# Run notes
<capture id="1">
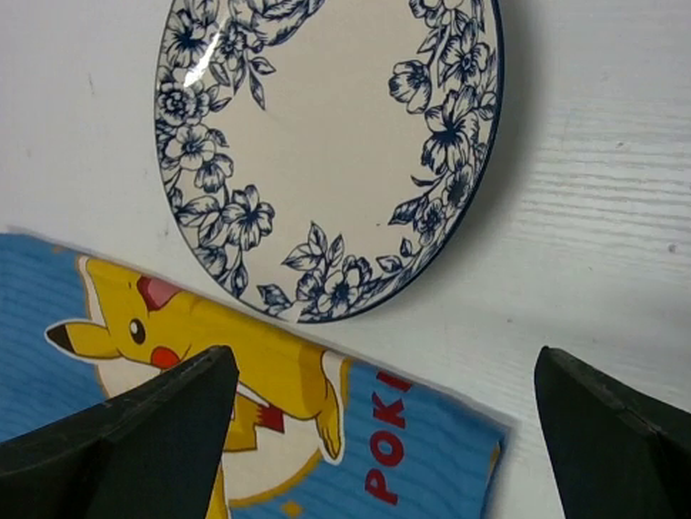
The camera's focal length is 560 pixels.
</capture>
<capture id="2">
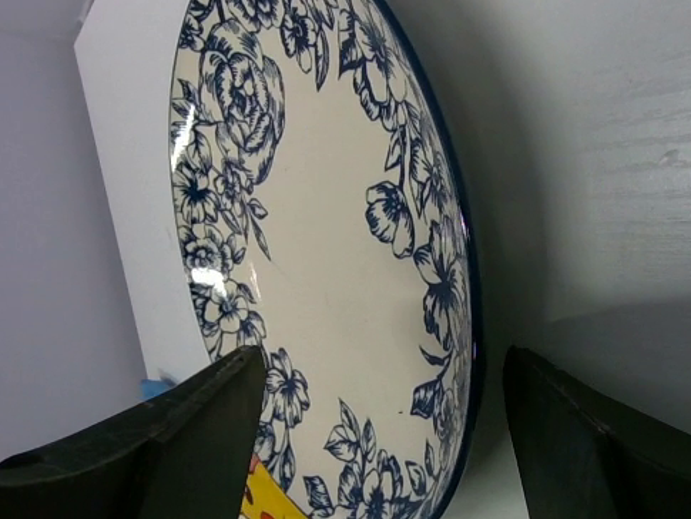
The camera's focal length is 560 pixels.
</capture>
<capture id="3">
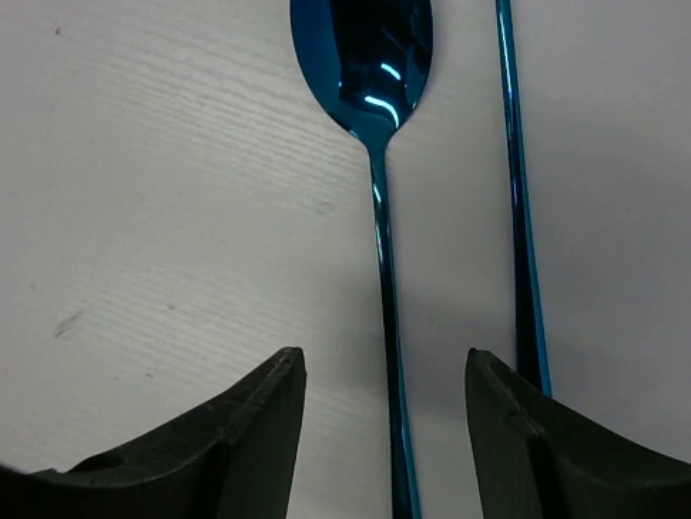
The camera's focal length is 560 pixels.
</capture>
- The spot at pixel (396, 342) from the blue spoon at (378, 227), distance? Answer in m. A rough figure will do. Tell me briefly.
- About 0.04 metres.
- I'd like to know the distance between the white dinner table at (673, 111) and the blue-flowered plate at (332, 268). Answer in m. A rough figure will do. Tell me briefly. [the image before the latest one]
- They're about 0.13 metres apart.
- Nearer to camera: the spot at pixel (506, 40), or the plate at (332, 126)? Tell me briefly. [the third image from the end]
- That would be the spot at pixel (506, 40).
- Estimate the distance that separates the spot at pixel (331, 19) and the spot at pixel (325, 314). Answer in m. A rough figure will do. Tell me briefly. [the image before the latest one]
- approx 0.11 metres
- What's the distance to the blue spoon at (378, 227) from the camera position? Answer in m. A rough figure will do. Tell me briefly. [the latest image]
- 0.18 metres from the camera.
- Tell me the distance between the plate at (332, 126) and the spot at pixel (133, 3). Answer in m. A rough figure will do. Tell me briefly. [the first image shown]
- That's roughly 0.20 metres.
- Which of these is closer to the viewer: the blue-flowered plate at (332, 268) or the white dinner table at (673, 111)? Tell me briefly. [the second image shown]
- The white dinner table is nearer the lens.
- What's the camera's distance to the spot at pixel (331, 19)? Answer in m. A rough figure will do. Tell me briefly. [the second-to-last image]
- I'd estimate 0.17 metres.
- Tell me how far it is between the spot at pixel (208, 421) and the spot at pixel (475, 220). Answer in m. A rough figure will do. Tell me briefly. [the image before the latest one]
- Straight line: 0.09 metres.
